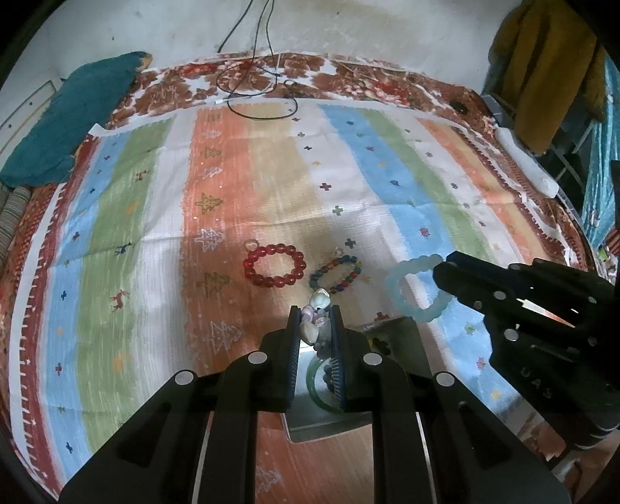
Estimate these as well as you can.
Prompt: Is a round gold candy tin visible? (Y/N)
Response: N.

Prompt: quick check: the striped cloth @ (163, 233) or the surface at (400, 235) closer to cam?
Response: The striped cloth @ (163, 233).

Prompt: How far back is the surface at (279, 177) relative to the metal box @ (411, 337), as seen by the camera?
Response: 162 millimeters.

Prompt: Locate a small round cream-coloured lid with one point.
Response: No small round cream-coloured lid visible.

